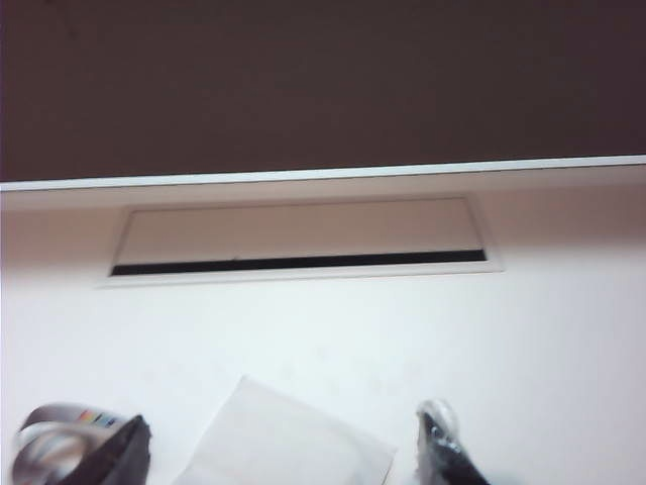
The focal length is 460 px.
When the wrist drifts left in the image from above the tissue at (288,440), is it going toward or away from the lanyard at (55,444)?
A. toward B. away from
A
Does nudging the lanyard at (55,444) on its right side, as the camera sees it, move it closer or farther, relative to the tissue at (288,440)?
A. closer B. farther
B
